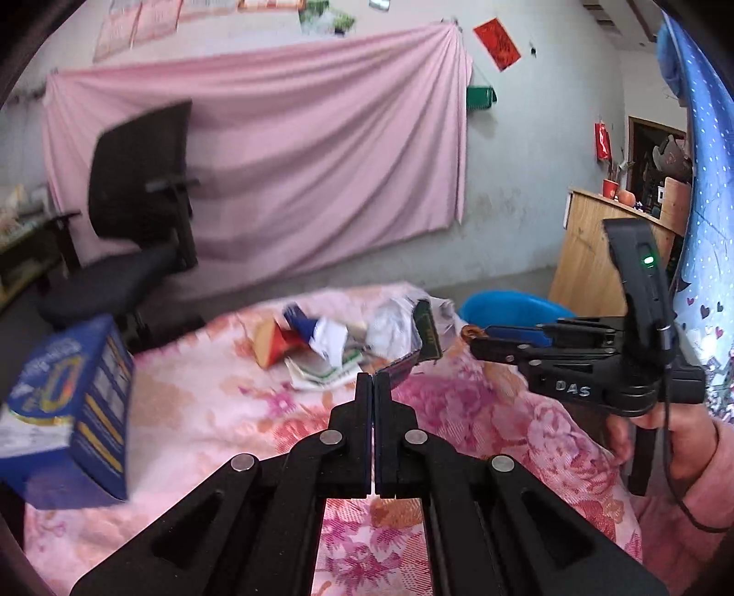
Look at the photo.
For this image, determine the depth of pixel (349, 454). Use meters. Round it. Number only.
0.07

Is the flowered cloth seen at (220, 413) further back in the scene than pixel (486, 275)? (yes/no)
No

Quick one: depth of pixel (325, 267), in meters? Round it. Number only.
1.28

